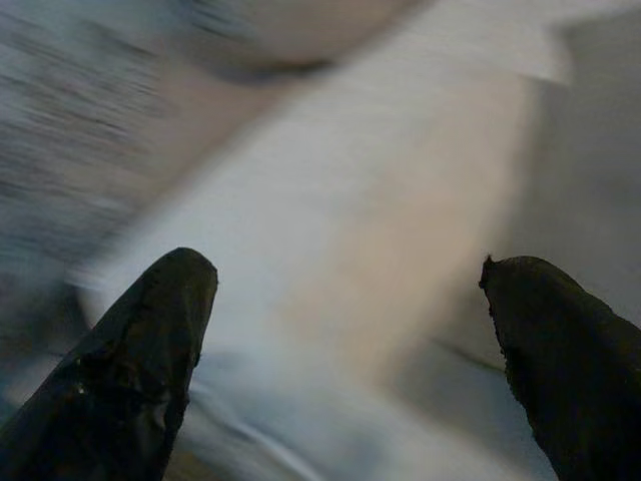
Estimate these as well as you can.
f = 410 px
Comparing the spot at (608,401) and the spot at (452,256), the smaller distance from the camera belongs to the spot at (608,401).
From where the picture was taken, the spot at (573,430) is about 0.069 m away.
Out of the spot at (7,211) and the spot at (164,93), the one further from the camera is the spot at (164,93).
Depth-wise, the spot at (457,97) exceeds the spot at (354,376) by 0.186 m.
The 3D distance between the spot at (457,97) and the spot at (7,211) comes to 0.421 m.
